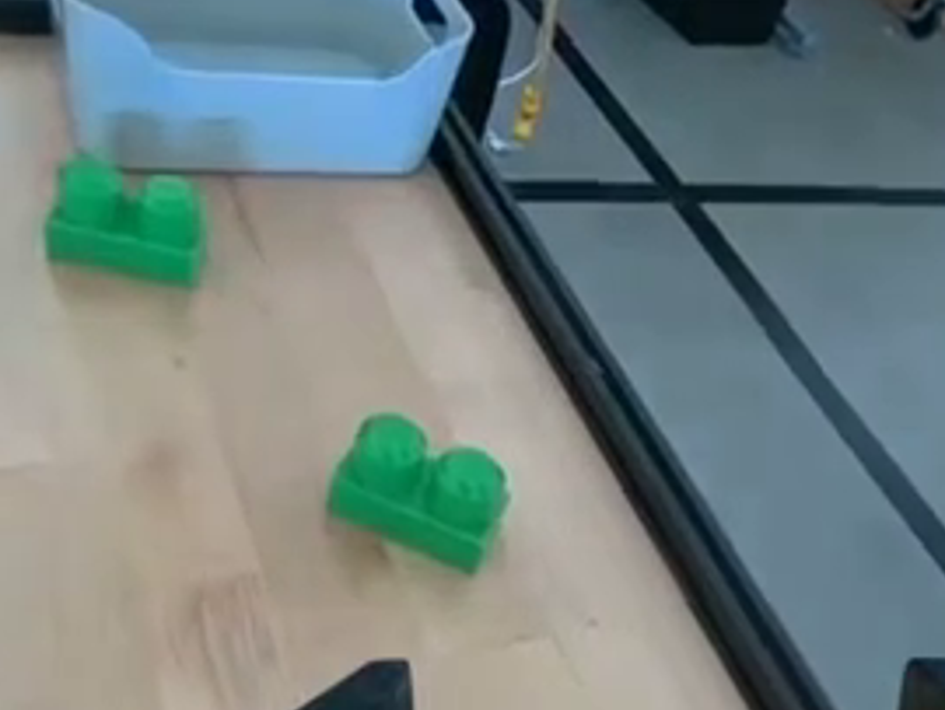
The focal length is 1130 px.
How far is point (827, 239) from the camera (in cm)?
241.2
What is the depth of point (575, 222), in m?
2.182
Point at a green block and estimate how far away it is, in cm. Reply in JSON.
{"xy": [421, 501], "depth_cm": 42.6}
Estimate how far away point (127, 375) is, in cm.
45.2
